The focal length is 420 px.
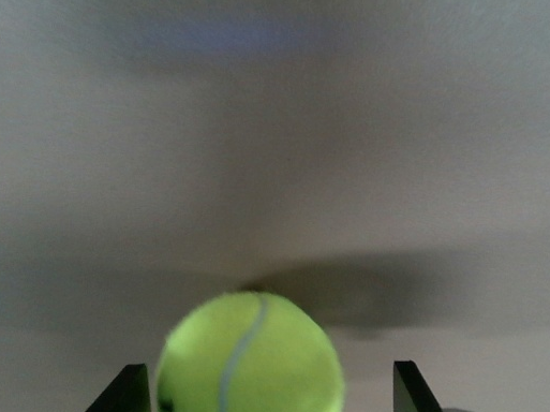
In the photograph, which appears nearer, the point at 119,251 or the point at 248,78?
the point at 248,78

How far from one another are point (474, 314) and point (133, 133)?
5.78 inches

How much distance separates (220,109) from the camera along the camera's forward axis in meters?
0.135

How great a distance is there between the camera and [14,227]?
169 mm

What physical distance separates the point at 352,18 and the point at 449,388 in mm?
164

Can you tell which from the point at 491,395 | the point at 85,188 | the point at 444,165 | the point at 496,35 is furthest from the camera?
the point at 491,395

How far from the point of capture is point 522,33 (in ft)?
0.369

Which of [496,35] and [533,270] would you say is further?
[533,270]

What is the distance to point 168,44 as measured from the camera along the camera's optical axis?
127 mm

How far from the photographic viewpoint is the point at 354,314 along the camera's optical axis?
17.0cm

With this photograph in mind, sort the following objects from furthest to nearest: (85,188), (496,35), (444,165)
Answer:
(85,188) > (444,165) > (496,35)

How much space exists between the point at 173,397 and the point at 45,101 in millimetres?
105

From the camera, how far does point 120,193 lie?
155mm

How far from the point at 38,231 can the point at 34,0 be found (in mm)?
85

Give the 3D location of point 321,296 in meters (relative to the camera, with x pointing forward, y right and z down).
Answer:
(0.168, 0.019, 0.037)

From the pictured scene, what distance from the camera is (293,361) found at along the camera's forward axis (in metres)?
0.134

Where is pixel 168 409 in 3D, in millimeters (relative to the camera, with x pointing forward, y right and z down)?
(134, -34, 66)

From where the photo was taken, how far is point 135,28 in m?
0.126

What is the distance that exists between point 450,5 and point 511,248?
0.087 m

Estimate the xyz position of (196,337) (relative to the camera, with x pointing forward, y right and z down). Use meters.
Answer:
(0.138, -0.026, 0.044)

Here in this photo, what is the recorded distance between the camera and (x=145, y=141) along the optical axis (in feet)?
0.471

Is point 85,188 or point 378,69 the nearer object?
point 378,69

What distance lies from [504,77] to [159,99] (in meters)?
0.106
